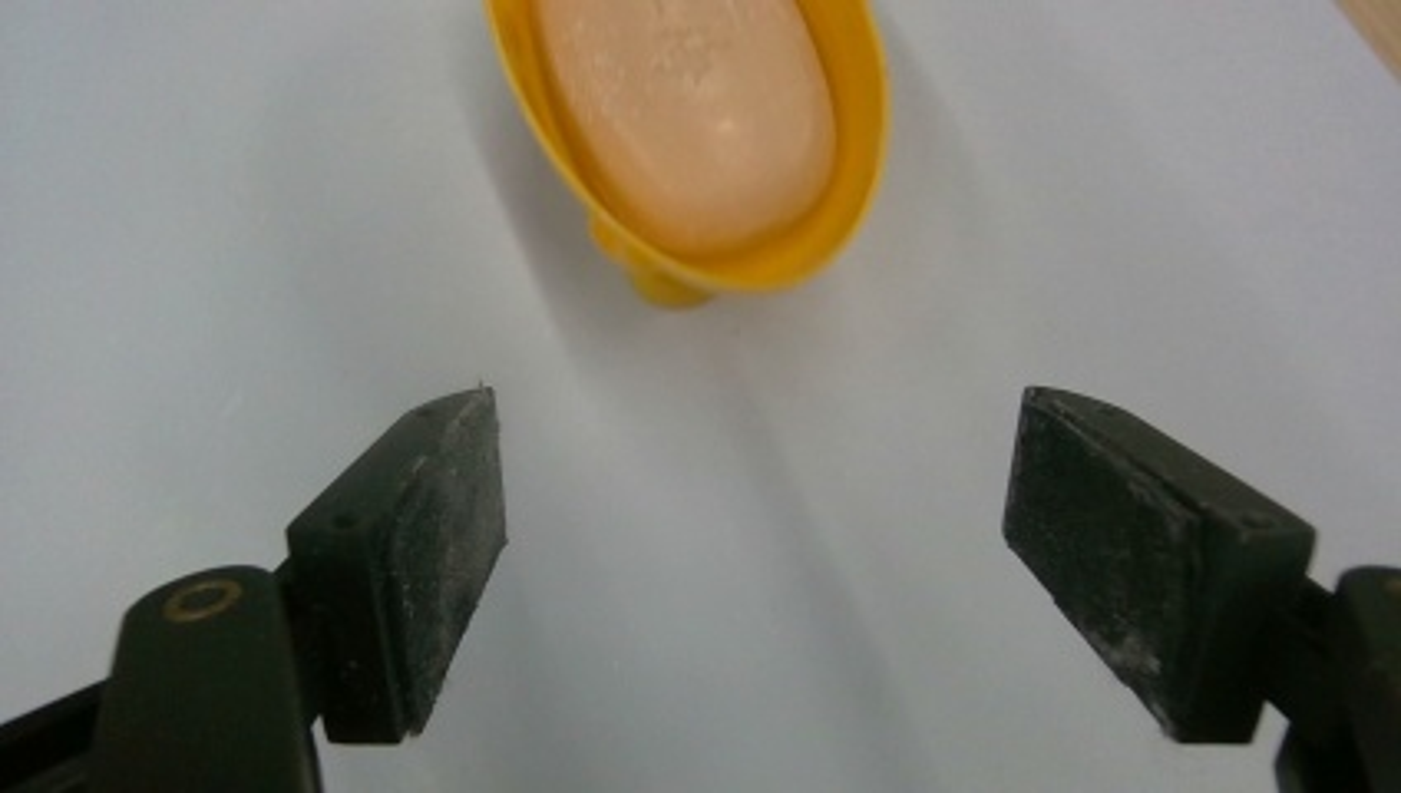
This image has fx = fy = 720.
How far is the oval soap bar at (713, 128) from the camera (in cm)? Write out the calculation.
Real span ≈ 5.9 cm
Edges: (569, 128), (834, 128)
Span in the image = 834 - 569 = 265 px
Depth = focal length × real span / span in the image = 720 × 5.9 / 265 = 16.0 cm
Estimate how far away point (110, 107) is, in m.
0.204
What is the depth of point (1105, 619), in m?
0.080
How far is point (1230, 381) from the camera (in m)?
0.184
